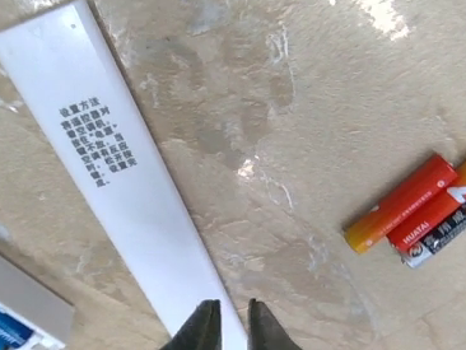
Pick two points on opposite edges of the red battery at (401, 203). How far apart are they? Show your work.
Actual size ≈ 4.3 cm
Endpoints: (351, 246), (449, 163)
Apparent size = √((449 − 351)² + (246 − 163)²) = 128 px
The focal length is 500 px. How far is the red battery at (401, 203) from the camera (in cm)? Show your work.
Depth = focal length × actual size ÷ apparent size = 500 × 4.3 ÷ 128 = 16.8 cm
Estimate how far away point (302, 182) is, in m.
0.171
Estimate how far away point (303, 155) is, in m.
0.166
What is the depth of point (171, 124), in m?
0.155
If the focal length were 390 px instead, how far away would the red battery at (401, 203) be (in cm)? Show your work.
Depth = focal length × actual size ÷ apparent size = 390 × 4.3 ÷ 128 = 13.1 cm
